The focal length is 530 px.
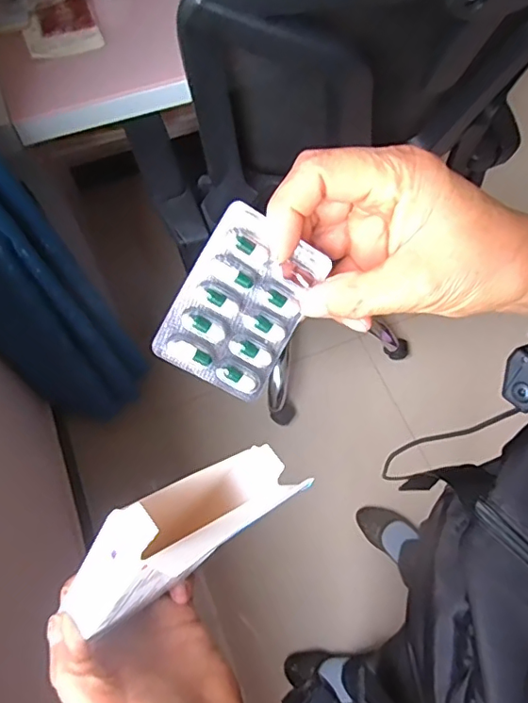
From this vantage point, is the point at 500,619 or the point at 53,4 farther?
the point at 53,4

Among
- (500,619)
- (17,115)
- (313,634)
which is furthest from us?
(313,634)

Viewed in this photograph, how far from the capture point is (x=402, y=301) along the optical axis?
230mm

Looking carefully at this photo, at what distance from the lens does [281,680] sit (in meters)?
1.093

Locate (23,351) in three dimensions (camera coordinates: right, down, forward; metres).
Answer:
(-0.455, 0.000, 1.016)

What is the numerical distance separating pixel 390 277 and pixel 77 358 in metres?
0.928

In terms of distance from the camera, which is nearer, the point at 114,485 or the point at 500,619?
the point at 500,619

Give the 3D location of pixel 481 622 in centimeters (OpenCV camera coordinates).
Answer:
(11.4, 14.2, 28.2)

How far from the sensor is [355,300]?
9.27 inches

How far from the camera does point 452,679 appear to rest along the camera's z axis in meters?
0.336

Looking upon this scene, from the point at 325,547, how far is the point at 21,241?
35.27 inches

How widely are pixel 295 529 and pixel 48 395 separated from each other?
0.626 m

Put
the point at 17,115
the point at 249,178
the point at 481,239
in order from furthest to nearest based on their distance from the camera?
the point at 17,115 → the point at 249,178 → the point at 481,239

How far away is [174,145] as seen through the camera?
80.5 centimetres

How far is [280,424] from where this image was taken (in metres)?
1.308

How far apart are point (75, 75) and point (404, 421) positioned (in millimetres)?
1031

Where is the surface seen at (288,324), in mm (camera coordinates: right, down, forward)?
(12, -13, 255)

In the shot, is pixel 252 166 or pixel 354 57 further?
pixel 252 166

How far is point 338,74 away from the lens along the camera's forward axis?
0.469m

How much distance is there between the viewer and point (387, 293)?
0.230 m

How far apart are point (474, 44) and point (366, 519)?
1.016 m

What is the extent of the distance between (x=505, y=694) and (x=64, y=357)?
95.1 cm

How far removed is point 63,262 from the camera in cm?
90.8
